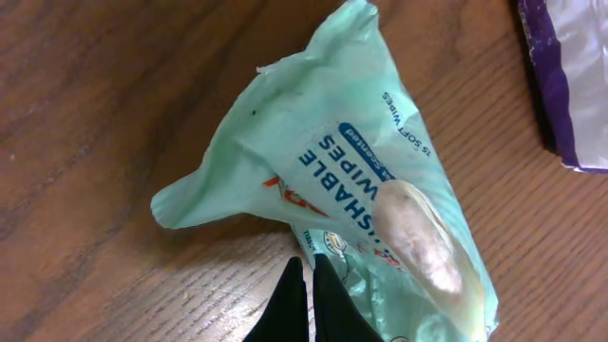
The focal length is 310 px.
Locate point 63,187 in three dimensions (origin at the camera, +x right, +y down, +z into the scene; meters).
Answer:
(-0.079, 0.006, 0.101)

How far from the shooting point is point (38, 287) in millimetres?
103

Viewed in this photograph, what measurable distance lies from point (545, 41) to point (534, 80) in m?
0.019

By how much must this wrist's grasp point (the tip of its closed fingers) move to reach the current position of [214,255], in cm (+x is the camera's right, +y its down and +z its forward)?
(-3.1, -0.4, 1.6)

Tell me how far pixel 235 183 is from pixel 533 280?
0.134 m

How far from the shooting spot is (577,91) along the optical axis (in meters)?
0.102

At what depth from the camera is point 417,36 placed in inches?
4.42

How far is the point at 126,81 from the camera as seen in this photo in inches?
3.94

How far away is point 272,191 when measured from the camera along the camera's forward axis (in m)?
0.095

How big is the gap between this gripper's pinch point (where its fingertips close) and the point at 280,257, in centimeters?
2.1

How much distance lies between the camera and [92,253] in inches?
4.11

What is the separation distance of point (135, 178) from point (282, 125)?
5.4 centimetres

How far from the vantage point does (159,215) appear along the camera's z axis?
0.101 meters

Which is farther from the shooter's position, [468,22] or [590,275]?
[590,275]

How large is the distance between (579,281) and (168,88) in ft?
0.616

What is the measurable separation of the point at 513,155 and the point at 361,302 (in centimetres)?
8.5

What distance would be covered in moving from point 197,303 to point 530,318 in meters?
0.142

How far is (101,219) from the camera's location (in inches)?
4.08

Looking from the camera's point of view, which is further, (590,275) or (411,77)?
(590,275)

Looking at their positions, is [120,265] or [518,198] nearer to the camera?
[120,265]

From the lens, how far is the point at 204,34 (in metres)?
0.102

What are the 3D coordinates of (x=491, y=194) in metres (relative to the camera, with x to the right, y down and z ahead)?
(0.077, 0.010, 0.124)

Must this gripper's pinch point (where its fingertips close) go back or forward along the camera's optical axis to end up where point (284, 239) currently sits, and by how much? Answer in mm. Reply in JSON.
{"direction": "forward", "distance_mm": 19}

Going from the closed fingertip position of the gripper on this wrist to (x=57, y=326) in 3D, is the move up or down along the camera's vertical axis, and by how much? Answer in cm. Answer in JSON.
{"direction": "down", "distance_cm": 1.9}

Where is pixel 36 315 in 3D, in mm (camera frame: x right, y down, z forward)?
(-90, 50, 104)
